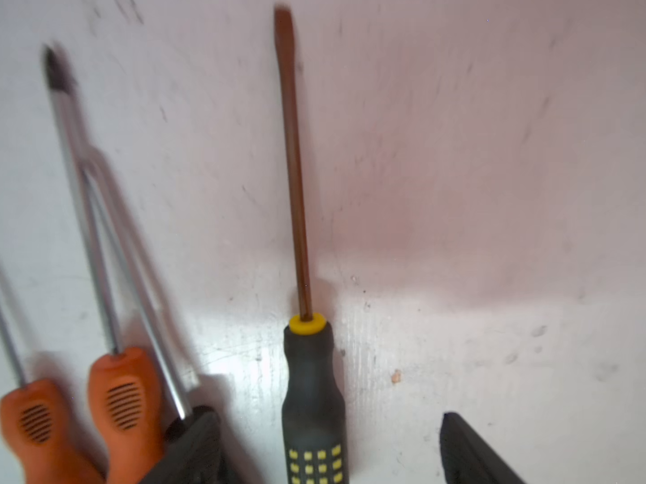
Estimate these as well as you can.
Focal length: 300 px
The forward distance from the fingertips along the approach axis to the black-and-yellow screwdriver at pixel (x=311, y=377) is 1.5 centimeters.
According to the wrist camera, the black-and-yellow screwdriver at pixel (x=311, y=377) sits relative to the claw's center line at 0.6 centimeters up.
